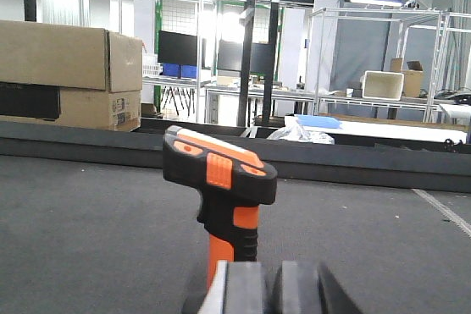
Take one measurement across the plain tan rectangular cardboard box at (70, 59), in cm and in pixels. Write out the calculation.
True span ≈ 13.0 cm
Opposite edges: (68, 86), (73, 27)
Apparent span = √((73 - 68)² + (86 - 27)²) = 59 px
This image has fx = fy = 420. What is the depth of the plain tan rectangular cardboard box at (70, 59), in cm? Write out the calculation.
Distance = focal length × true span / apparent span = 420 × 13.0 / 59 = 92.5 cm
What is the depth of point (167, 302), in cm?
43.9
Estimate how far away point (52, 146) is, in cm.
95.8
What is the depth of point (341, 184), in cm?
94.8
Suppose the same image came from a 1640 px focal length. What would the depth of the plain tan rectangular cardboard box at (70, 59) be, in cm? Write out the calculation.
Distance = focal length × true span / apparent span = 1640 × 13.0 / 59 = 361.4 cm
